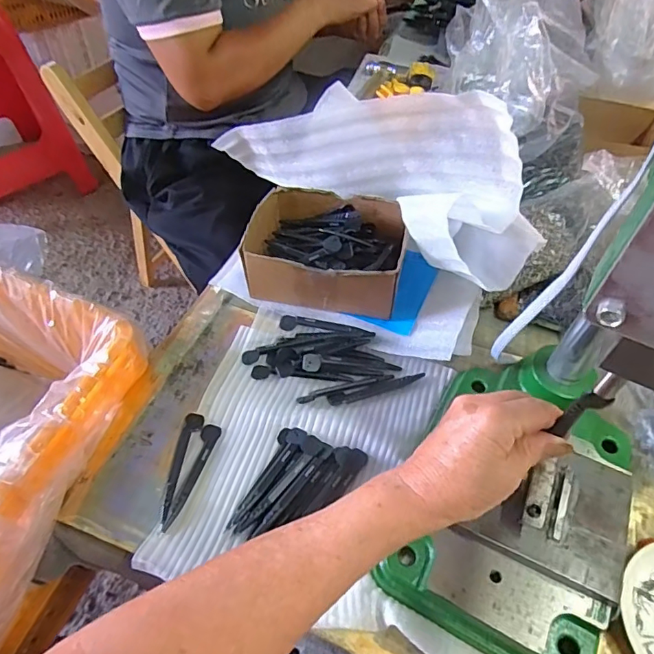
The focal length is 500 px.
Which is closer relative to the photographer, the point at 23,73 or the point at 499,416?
the point at 499,416

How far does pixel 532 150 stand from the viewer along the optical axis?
0.53 meters

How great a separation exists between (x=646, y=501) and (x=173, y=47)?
735 millimetres

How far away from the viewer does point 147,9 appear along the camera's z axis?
62.1cm

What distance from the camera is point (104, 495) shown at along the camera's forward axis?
0.42 meters

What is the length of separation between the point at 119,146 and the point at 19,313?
479 mm

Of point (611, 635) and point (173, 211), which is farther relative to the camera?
point (173, 211)

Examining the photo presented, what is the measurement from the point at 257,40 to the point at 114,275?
0.76 meters

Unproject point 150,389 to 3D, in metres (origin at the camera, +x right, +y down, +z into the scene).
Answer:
(-0.169, 0.060, 0.482)

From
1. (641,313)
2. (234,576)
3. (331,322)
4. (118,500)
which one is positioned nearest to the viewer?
(641,313)

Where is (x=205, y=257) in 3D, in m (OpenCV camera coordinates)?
(-0.183, -0.105, 0.756)

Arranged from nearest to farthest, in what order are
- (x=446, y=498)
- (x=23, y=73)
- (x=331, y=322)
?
(x=446, y=498), (x=331, y=322), (x=23, y=73)

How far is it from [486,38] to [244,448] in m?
0.54

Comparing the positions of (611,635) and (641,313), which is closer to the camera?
(641,313)

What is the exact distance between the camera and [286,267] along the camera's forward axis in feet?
1.64

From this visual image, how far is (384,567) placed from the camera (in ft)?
1.25

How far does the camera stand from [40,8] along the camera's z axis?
48.22 inches

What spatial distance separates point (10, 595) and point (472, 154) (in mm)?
529

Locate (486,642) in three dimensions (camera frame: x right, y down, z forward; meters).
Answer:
(0.111, 0.219, 0.349)

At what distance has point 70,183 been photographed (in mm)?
1352

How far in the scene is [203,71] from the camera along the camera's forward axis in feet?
2.17

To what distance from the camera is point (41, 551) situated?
397 millimetres

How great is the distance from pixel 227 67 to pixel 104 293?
2.384 feet
